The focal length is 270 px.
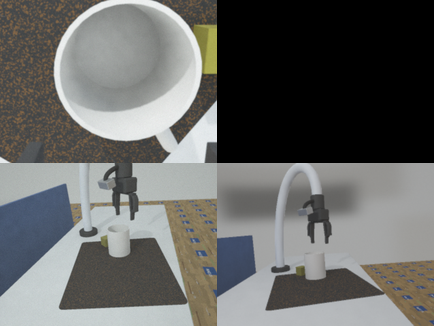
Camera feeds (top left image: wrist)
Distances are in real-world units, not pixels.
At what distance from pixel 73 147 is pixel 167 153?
0.095 m

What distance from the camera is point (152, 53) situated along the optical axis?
9.57 inches

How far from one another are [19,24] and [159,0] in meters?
0.123

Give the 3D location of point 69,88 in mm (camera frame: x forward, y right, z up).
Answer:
(174, -24, -5)

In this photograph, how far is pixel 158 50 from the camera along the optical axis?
242 mm

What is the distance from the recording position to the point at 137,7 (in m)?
0.232

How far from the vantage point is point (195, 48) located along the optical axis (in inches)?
5.83

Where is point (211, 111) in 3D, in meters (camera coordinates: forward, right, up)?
(0.265, 0.100, -0.029)

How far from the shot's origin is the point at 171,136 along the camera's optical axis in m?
0.178

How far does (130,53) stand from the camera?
24.2 centimetres

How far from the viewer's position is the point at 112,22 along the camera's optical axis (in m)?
0.234

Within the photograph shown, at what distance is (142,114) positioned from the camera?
0.186 m

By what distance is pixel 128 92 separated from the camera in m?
0.236

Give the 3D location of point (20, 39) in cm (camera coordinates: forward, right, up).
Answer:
(24.0, -7.8, 3.7)
